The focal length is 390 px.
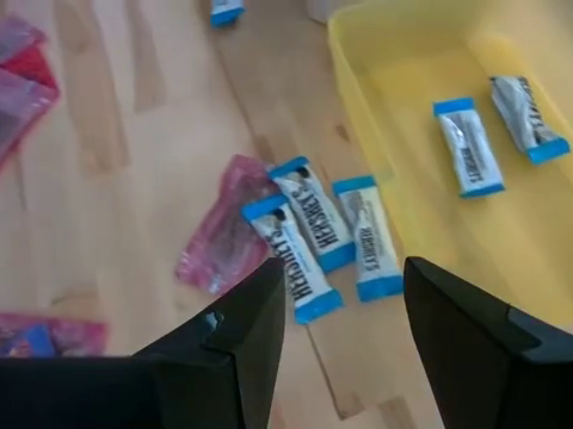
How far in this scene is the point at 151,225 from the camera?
306 millimetres

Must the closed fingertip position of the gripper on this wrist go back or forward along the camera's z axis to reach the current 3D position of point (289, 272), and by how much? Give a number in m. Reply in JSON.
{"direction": "forward", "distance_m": 0.160}

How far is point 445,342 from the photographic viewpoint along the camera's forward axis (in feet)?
0.262

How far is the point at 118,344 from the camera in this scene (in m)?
0.275

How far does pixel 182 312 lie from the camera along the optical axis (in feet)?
0.915

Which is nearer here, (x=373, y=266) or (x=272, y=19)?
(x=373, y=266)

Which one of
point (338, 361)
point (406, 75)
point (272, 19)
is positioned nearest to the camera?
point (338, 361)

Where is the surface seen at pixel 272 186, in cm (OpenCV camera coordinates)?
(-1.0, -2.2, 30.1)

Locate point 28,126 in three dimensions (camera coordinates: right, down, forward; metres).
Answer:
(-0.223, -0.076, 0.353)

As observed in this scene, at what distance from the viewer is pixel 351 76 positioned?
268mm

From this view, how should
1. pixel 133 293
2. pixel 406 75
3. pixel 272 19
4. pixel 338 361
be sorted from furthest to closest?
1. pixel 272 19
2. pixel 406 75
3. pixel 133 293
4. pixel 338 361

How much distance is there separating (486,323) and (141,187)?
0.976 feet

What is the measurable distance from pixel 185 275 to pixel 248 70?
19.0cm

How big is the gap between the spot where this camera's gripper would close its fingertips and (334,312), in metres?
0.167

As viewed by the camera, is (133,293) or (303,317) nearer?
(303,317)

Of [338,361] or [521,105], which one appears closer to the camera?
[338,361]

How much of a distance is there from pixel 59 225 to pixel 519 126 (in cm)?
36.6

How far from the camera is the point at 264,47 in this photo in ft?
1.191

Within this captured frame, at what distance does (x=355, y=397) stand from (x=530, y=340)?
210mm

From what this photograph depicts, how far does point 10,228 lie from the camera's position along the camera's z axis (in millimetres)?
317

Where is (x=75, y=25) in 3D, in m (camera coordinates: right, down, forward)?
(-0.207, -0.187, 0.397)

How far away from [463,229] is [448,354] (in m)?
0.224

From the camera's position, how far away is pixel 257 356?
7.1 cm

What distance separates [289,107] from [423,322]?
272mm

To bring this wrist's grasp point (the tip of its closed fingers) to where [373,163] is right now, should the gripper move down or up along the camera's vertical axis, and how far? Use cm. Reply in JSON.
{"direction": "up", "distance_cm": 5.6}

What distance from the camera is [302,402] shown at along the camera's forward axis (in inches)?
9.80

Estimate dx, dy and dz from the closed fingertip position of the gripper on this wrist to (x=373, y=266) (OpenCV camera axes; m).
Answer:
(0.040, 0.017, 0.152)
